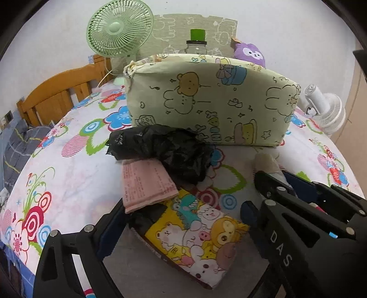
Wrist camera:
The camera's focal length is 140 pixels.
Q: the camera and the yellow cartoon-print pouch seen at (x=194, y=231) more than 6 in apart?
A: no
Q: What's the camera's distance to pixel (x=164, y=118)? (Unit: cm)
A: 13.9 cm
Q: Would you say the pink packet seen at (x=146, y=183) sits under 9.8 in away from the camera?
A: yes
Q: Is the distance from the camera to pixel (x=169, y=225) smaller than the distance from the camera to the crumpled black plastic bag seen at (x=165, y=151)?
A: yes
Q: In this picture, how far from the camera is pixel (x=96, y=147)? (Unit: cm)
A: 17.3 cm
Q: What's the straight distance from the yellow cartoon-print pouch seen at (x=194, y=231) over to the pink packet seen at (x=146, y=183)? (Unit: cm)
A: 4.9 cm
